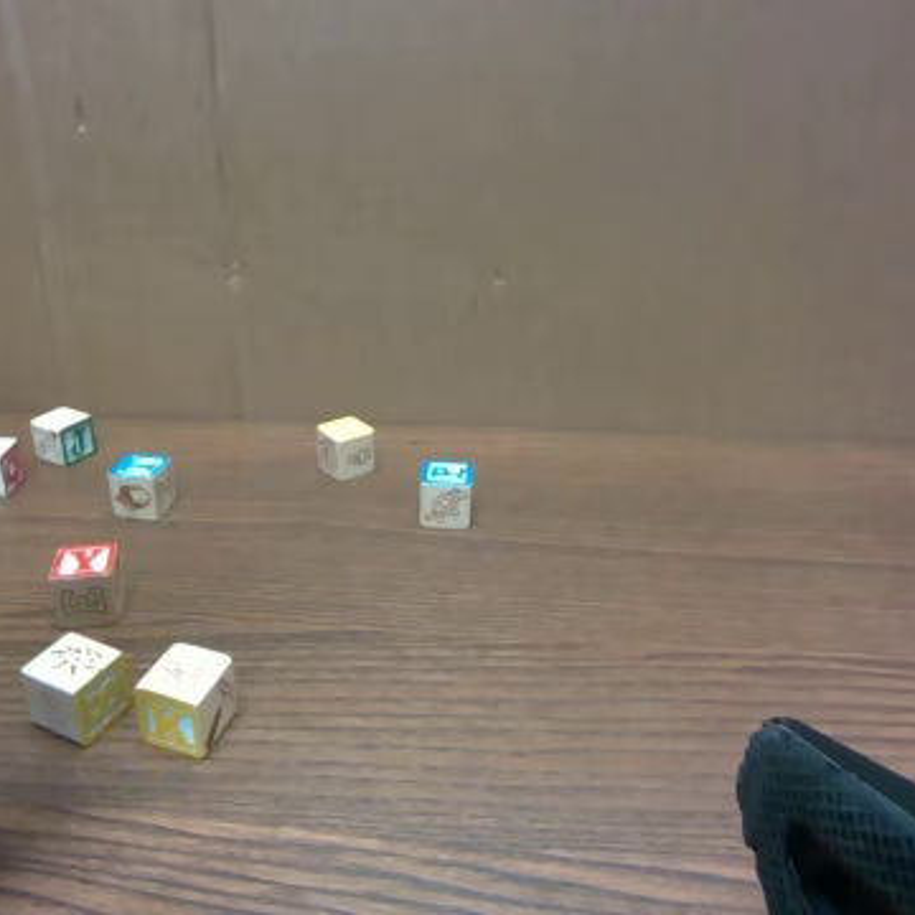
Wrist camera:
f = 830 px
would 50cm of forward travel leave the gripper short of the red-edged cube at (87, 583)
(Y/N)
Answer:
N
would 50cm of forward travel leave the gripper short of the cream cube at (77, 674)
(Y/N)
Answer:
N
would 53cm of forward travel leave the gripper short of the blue-topped cube at (143, 471)
(Y/N)
Answer:
N
State whether the cream cube at (77, 674) appears left or right of the gripper.
Answer:
left
quick check: the blue-topped cube at (143, 471) left or right of the tool tip
Answer:
left
What's the left-right separation from the fingertips to the red-edged cube at (87, 583)?
Answer:
left 12.9cm
